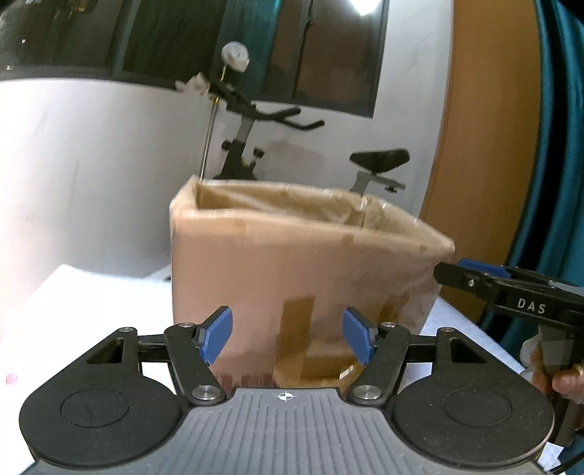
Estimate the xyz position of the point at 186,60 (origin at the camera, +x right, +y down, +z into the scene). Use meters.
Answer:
(-0.610, -1.114, 1.270)

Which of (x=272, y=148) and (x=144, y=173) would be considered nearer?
(x=144, y=173)

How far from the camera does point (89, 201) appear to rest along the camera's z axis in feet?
3.041

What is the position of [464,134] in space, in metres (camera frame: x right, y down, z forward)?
(0.465, -0.300, 0.570)

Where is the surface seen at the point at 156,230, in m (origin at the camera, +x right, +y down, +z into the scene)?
(-0.713, -0.098, 1.358)

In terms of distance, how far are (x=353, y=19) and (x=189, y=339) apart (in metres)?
1.752

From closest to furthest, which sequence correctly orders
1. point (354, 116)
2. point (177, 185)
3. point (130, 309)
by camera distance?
point (130, 309)
point (354, 116)
point (177, 185)

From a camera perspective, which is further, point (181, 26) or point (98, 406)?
point (181, 26)

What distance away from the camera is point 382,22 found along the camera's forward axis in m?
1.057

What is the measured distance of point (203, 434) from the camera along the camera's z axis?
4.6 cm

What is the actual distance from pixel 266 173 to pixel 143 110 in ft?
2.462

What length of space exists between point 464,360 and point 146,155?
1.404 m

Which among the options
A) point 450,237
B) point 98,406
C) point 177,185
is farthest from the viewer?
point 177,185

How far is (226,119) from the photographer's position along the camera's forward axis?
4.918 feet

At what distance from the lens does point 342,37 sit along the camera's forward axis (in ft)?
3.943

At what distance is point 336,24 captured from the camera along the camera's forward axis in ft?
3.915

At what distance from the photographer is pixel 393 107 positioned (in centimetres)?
114.5

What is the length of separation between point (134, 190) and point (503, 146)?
146.1 cm

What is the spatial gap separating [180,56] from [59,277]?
4.603 ft

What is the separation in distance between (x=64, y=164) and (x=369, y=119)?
4.526 feet

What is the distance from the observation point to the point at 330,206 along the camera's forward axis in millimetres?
403

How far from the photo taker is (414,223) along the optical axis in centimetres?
33.1

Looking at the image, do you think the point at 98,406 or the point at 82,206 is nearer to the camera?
the point at 98,406
